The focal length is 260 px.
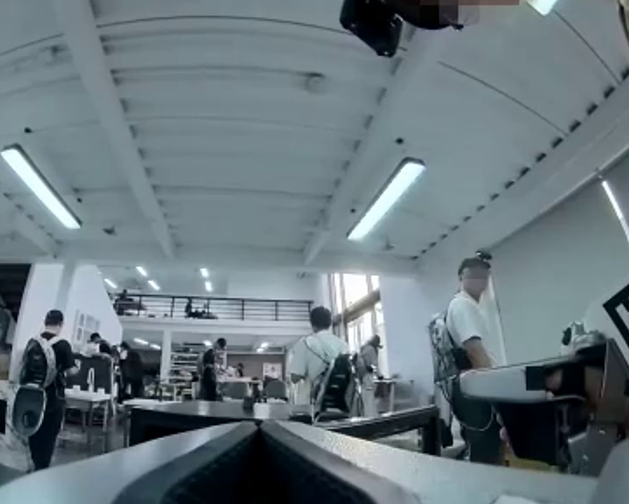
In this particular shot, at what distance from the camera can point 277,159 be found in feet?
7.60

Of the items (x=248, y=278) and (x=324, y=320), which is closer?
(x=324, y=320)

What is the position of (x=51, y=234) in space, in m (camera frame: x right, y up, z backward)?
(-3.711, 0.392, -2.655)

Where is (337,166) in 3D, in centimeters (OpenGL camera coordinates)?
(22.2, 79.7, -247.6)

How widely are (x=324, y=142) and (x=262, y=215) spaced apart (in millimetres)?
1213

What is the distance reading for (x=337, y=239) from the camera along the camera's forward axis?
3.74m

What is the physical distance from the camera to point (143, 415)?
40.1 cm

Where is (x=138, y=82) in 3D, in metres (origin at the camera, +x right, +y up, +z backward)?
(-1.132, 1.220, -1.426)

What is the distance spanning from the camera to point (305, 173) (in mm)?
2519

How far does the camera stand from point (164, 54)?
132.6cm

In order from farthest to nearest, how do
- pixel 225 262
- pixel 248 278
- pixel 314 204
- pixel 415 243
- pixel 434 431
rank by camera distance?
pixel 248 278
pixel 415 243
pixel 225 262
pixel 314 204
pixel 434 431

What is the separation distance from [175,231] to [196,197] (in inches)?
31.24

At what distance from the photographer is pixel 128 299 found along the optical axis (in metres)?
3.90

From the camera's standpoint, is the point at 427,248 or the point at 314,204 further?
the point at 427,248

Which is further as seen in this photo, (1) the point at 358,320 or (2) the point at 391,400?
(1) the point at 358,320

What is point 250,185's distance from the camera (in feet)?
8.46

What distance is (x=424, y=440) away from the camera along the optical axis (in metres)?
0.53

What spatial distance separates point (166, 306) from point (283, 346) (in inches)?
88.93

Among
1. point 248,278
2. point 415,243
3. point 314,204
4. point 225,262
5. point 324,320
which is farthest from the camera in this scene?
point 248,278

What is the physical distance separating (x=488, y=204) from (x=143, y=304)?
548.2cm

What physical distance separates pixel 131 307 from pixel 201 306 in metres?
1.32

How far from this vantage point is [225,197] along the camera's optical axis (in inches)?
106.12

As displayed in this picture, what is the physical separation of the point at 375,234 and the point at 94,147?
336.7 centimetres
